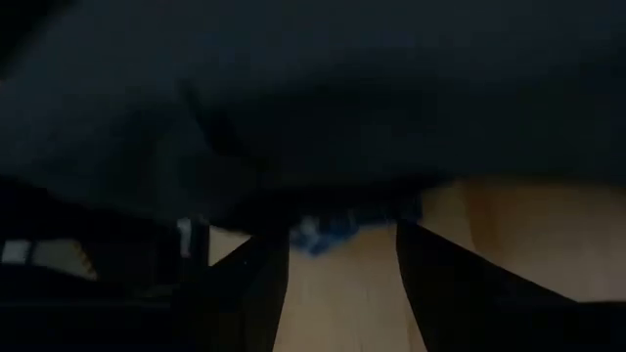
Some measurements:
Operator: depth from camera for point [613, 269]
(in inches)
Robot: about 6.4 inches
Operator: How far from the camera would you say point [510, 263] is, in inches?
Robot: about 7.1 inches
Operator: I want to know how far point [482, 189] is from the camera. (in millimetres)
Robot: about 199 millimetres
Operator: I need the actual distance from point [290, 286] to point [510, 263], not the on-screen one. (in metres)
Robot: about 0.140 metres
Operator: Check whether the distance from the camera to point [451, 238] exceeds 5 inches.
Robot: yep
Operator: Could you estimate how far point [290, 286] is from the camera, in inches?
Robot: about 8.9 inches
